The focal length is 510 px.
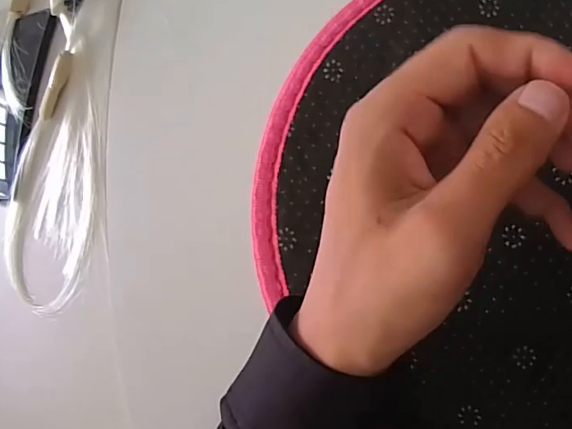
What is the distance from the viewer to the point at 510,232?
222mm

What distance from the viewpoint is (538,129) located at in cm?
13.7

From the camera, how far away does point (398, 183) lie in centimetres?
15.2

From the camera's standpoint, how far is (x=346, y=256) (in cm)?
15.7

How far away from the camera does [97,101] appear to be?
35.3 cm

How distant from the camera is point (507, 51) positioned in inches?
5.70

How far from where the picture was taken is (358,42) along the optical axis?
261 millimetres

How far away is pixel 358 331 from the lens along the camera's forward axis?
157mm

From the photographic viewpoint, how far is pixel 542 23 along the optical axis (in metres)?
0.225
